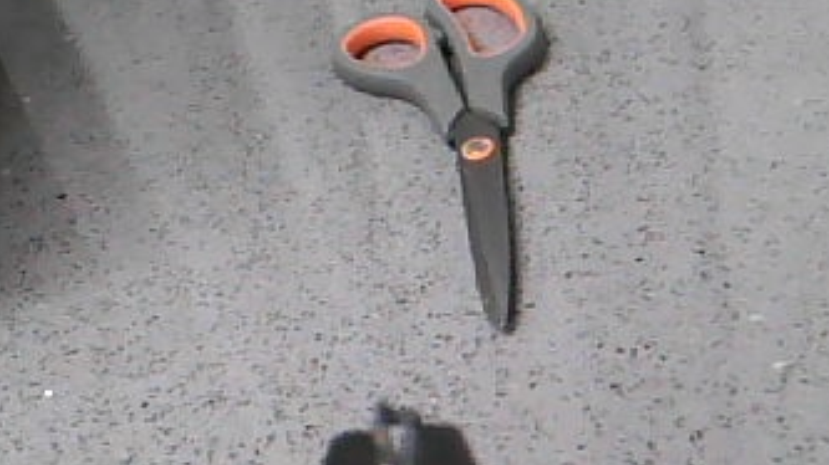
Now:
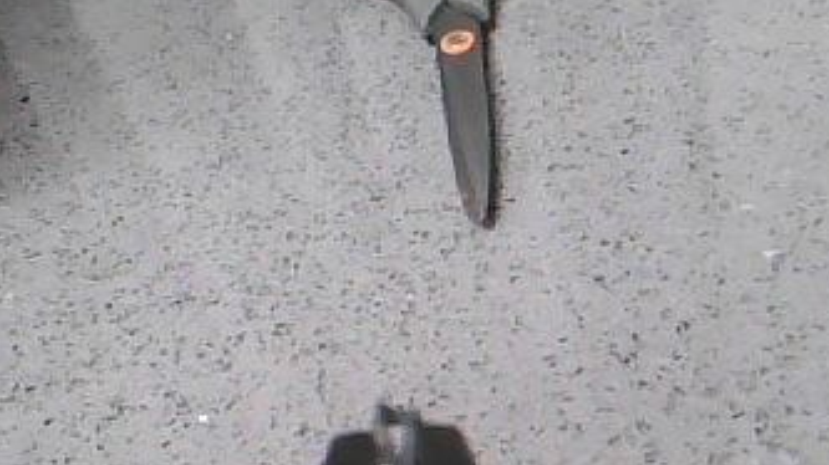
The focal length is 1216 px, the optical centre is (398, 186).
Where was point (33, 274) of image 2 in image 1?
[71, 372]
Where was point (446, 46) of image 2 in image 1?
[467, 151]
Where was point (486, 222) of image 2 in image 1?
[507, 327]
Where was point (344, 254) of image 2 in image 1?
[370, 357]
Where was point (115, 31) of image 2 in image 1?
[149, 129]
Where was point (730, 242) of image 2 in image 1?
[741, 352]
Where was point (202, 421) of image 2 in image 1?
out of view
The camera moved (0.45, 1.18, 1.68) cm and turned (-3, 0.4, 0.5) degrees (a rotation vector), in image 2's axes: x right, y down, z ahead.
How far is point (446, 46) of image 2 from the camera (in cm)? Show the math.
In image 1: (467, 151)
Lens distortion: small
Without the rotation = (467, 151) rotated by (3, -0.4, -0.5) degrees = (458, 87)
Parallax in y = 87 - 46 = 41 px
Pixels from centre = 87 - 186 = -99 px
Depth = (focal length * move down - pixels from centre * move ahead) / parallax = (1216 * 1.18 - (-99) * 1.68) / 41 = (1434.88 - (-166.32)) / 41 = 1601.2 / 41 = 39.1 cm
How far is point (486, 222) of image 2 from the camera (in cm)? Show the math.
In image 1: (507, 327)
Lens distortion: small
Without the rotation = (507, 327) rotated by (3, -0.4, -0.5) degrees = (499, 262)
Parallax in y = 262 - 222 = 40 px
Pixels from centre = 262 - 186 = 76 px
Depth = (focal length * move down - pixels from centre * move ahead) / parallax = (1216 * 1.18 - 76 * 1.68) / 40 = (1434.88 - 127.68) / 40 = 1307.2 / 40 = 32.7 cm
